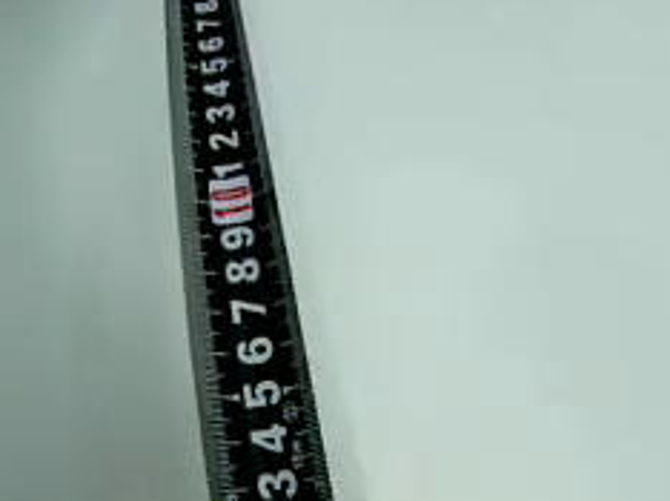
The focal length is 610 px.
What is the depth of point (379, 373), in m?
0.141
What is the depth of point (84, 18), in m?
0.193
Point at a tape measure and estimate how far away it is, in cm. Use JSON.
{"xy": [261, 439], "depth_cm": 11.9}
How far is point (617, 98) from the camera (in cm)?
17.1
